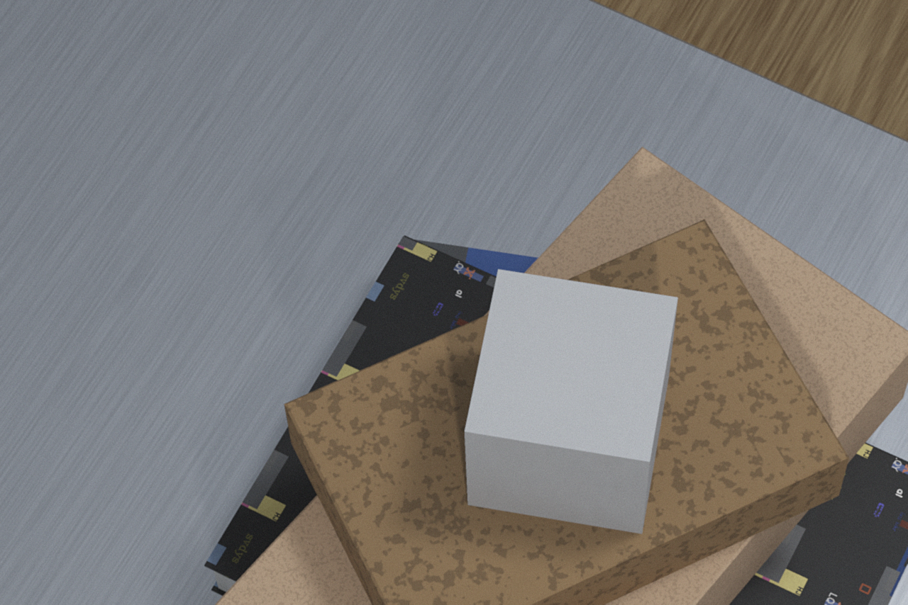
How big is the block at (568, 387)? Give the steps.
Real span ≈ 7.3 cm
Endpoints: (547, 518), (586, 283)
Apparent span = √((586 - 547)² + (518 - 283)²) = 238 px
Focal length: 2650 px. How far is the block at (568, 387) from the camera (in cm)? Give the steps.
Distance from the camera = focal length · real span / apparent span = 2650 · 7.3 / 238 = 81.3 cm
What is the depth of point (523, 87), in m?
0.986
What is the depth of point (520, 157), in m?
0.972
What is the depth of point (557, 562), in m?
0.780
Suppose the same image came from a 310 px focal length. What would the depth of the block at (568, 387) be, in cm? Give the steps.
Distance from the camera = focal length · real span / apparent span = 310 · 7.3 / 238 = 9.5 cm
